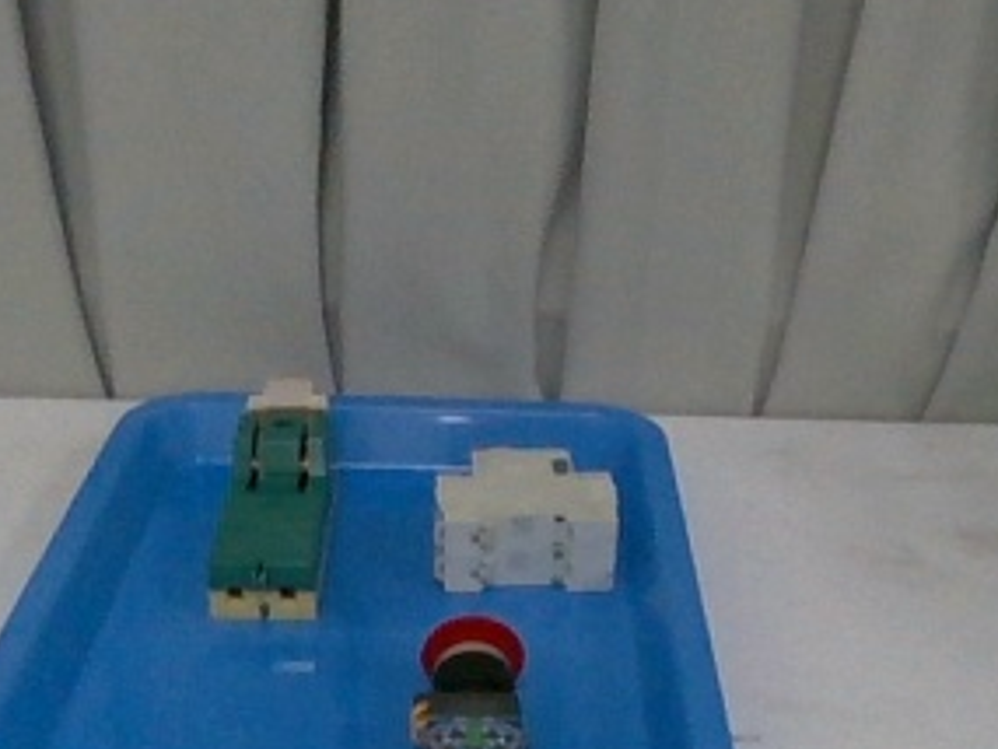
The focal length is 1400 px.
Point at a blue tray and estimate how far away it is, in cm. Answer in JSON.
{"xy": [117, 736], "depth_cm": 50.9}
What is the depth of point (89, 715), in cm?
52.1
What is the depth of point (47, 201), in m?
0.663
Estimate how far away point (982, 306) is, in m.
0.687
